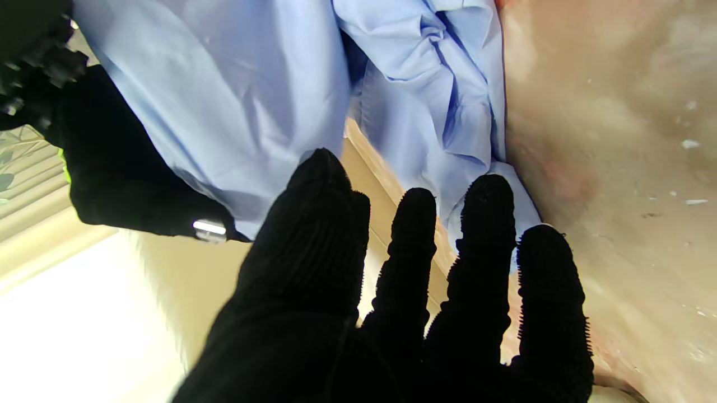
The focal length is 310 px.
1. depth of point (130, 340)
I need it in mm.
Somewhere near 413 mm.
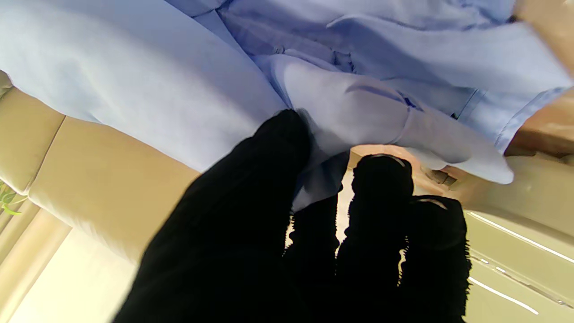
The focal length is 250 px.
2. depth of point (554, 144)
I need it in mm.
Somewhere near 163 mm.
